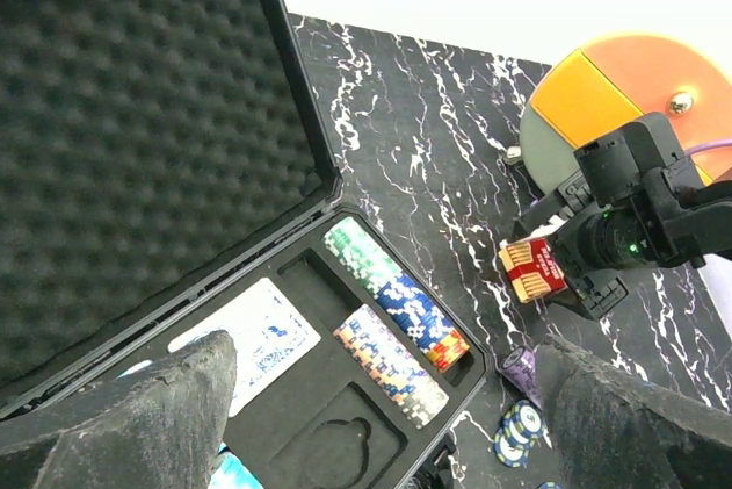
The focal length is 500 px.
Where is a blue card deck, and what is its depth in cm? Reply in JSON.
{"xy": [246, 336], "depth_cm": 36.7}
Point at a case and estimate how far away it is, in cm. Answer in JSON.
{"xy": [117, 174], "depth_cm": 33.9}
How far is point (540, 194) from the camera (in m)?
0.673
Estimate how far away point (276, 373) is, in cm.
36.6
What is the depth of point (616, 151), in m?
0.394
